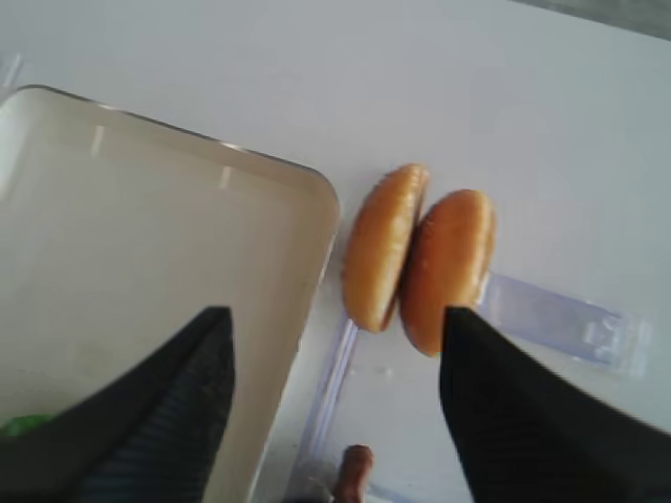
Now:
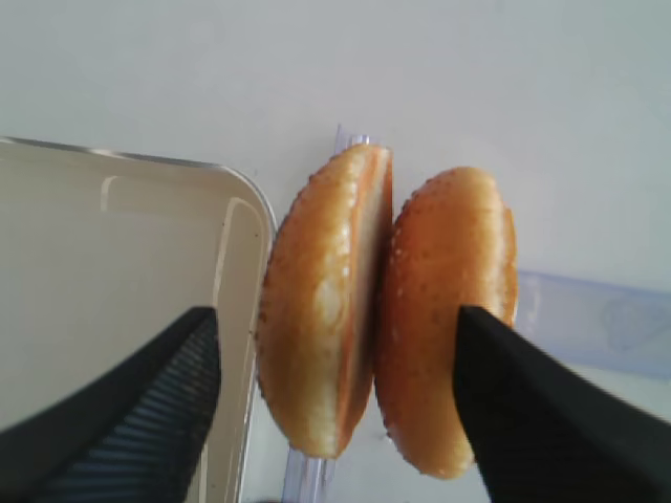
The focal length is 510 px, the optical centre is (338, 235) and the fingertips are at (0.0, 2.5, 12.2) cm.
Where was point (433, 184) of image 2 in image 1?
[449, 198]
